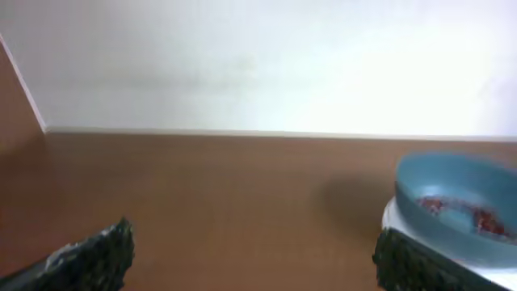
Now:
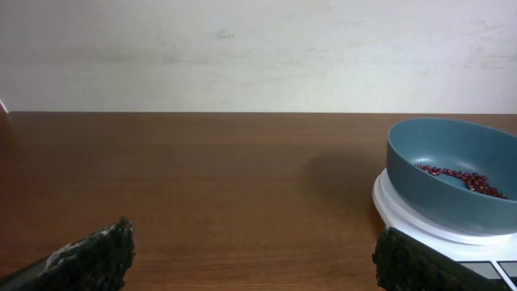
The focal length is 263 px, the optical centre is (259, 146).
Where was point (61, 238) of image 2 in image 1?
hidden
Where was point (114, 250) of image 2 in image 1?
on the gripper
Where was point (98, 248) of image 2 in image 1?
on the gripper
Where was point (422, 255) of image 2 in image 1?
on the gripper
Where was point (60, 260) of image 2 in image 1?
on the gripper
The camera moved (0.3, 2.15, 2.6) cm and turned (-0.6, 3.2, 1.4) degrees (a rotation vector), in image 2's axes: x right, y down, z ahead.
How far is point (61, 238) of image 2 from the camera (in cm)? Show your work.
In image 1: hidden, so can't triangulate
Estimated depth ≈ 29.8 cm
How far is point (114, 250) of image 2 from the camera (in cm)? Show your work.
In image 1: it moves with the camera, so can't triangulate
Estimated depth ≈ 8.3 cm
